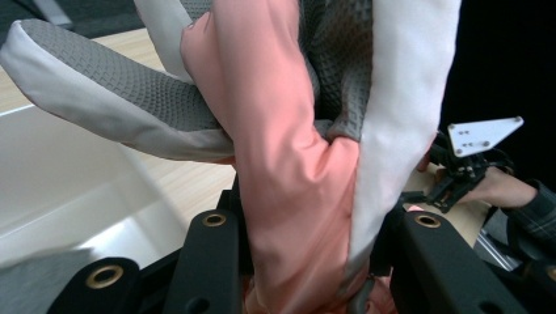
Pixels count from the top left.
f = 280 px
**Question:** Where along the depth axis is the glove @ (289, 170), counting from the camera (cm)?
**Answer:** Depth: 6.8 centimeters.

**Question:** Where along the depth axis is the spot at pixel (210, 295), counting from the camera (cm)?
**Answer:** Depth: 5.0 centimeters.

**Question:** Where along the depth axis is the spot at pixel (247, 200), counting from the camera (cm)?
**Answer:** Depth: 7.4 centimeters.

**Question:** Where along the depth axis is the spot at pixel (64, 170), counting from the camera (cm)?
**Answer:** Depth: 25.9 centimeters.

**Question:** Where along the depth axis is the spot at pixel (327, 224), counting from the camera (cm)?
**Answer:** Depth: 7.0 centimeters.

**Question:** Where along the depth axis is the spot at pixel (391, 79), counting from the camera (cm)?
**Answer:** Depth: 6.4 centimeters.

